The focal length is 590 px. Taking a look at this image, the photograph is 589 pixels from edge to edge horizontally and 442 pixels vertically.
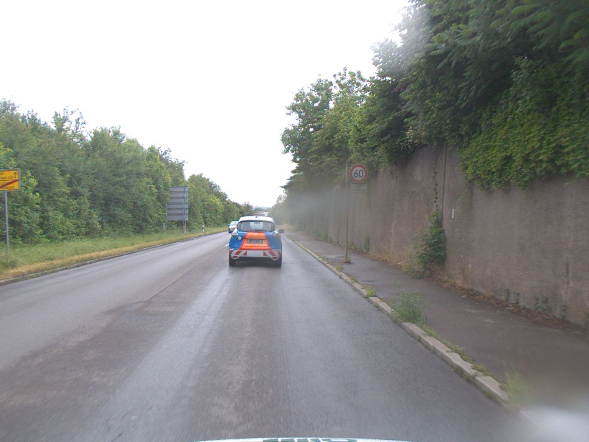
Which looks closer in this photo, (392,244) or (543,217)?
(543,217)

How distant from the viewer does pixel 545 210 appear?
9487 mm

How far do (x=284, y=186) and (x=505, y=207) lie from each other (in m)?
65.1

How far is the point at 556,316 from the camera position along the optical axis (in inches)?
340

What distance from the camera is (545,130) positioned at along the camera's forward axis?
8.75 m

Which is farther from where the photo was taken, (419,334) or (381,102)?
(381,102)

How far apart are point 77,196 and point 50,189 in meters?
4.57

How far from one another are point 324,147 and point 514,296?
32452 mm

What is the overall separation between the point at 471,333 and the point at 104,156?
38.3 m

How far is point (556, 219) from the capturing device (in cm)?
907

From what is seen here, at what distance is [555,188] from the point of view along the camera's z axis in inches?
362

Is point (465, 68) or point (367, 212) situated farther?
point (367, 212)

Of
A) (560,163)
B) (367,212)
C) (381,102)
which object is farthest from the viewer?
(367,212)

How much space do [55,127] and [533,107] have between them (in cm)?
4322

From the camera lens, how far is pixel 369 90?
61.4 ft

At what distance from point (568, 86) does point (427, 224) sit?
7888mm

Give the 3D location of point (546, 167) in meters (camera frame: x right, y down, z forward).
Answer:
(3.81, -0.78, 9.08)

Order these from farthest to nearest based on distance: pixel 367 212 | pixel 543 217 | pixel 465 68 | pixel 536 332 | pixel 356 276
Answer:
pixel 367 212 → pixel 356 276 → pixel 465 68 → pixel 543 217 → pixel 536 332

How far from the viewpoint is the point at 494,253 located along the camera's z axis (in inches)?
449

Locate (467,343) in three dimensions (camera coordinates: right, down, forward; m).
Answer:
(2.06, 1.38, 7.14)

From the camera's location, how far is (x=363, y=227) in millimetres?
26528

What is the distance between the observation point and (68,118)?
45.9m

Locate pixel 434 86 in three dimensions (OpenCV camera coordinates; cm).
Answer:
(316, -289, 1344)
